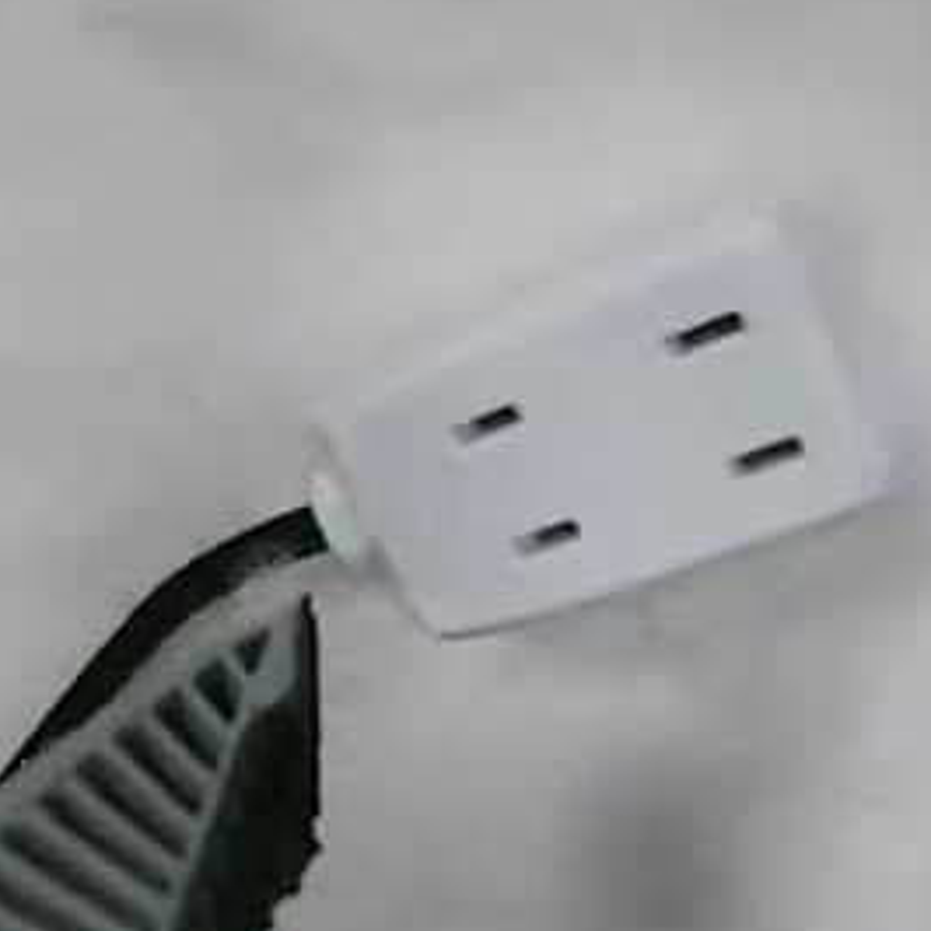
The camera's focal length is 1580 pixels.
To fit around the white outlet socket at pixel (607, 432), the fingers should spread 1.1 inches.
Seen from the camera, the white outlet socket at pixel (607, 432) lies at a depth of 5.5 inches.
